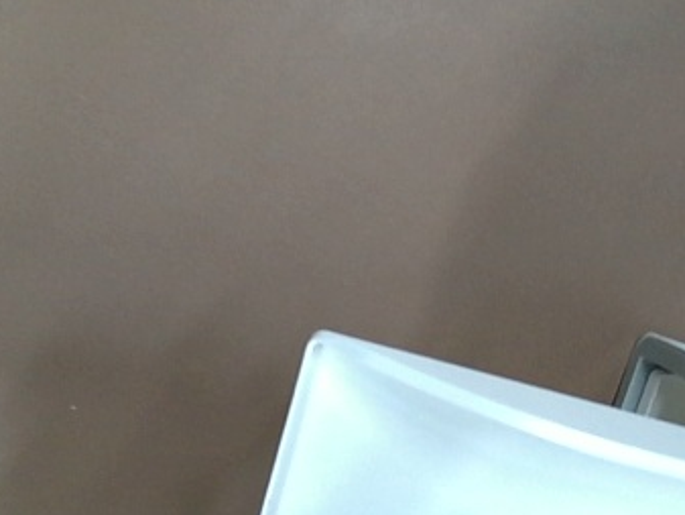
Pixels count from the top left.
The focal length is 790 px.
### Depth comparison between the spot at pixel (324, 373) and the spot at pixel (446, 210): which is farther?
The spot at pixel (446, 210).

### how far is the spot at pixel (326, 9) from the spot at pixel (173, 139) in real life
9.8 centimeters.

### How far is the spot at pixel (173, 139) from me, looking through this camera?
39.5 centimeters.

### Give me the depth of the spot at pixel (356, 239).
40.1 centimeters.

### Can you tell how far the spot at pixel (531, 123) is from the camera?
39.2 centimeters.

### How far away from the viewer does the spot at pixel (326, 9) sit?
38.6 centimeters.

